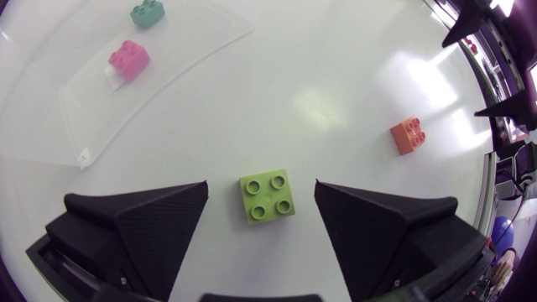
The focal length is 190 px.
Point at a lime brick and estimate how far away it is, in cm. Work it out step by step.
Pixel: (268, 195)
Edge pixels: (242, 201), (291, 191)
Apparent span = √((291 − 242)² + (201 − 191)²) = 50 px
Actual span ≈ 3.2 cm
Distance from the camera = focal length × actual span / apparent span = 190 × 3.2 / 50 = 12.2 cm
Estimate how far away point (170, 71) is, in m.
0.156
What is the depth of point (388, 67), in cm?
19.5
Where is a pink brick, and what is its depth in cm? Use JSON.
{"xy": [128, 58], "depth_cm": 13.3}
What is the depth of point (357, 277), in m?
0.056
